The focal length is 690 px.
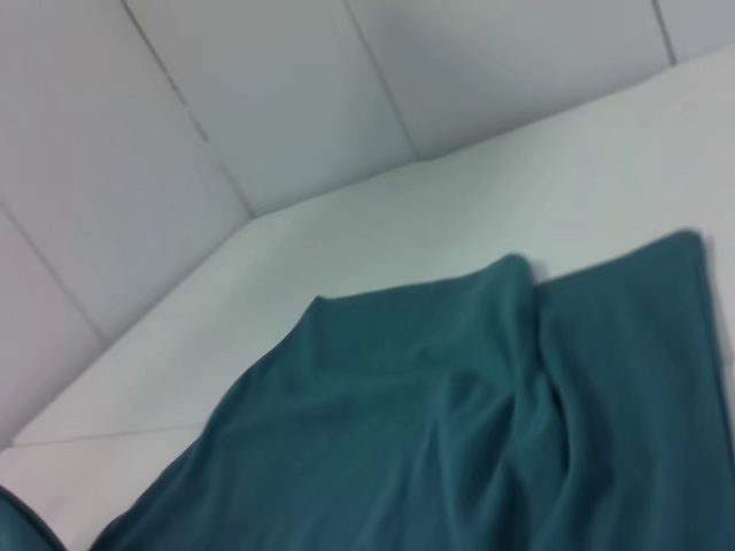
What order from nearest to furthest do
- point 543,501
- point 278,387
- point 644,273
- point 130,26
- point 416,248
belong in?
point 543,501
point 644,273
point 278,387
point 416,248
point 130,26

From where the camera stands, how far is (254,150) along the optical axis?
4.090ft

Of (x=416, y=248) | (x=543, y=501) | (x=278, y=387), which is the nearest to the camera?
(x=543, y=501)

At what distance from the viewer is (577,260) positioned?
0.60 metres

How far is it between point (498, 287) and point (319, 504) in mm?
249

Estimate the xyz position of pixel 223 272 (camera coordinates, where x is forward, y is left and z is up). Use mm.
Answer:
(1121, 242, 10)

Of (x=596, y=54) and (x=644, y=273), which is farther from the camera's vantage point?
(x=596, y=54)

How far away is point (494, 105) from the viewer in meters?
1.01

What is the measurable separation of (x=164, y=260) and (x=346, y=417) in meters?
0.72

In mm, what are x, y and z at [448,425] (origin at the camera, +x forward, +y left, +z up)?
(475, -51, -100)

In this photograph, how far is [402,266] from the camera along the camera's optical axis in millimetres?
779

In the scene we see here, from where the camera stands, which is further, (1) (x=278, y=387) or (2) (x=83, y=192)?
(2) (x=83, y=192)

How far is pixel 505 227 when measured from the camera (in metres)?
0.73

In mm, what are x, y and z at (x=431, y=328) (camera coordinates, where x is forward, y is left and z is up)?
(617, -51, -45)

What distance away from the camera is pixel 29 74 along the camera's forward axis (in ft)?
3.37

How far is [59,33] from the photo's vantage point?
106.8cm

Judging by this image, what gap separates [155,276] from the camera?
1.17 meters

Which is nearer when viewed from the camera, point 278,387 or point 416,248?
point 278,387

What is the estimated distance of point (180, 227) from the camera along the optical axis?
3.990 feet

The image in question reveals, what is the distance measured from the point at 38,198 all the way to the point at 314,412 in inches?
25.91

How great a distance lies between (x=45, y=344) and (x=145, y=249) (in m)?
0.22

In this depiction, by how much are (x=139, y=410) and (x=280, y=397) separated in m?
0.24

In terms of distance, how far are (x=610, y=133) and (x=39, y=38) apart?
82.7 centimetres
